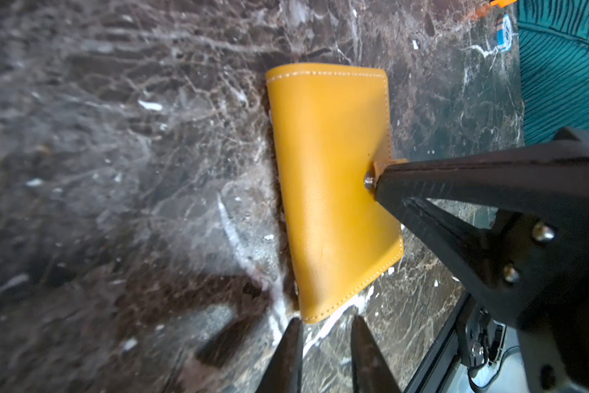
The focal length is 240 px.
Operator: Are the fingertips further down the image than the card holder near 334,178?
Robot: Yep.
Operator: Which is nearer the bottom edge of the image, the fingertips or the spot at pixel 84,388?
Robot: The spot at pixel 84,388.
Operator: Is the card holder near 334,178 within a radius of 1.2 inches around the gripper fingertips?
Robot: Nope.
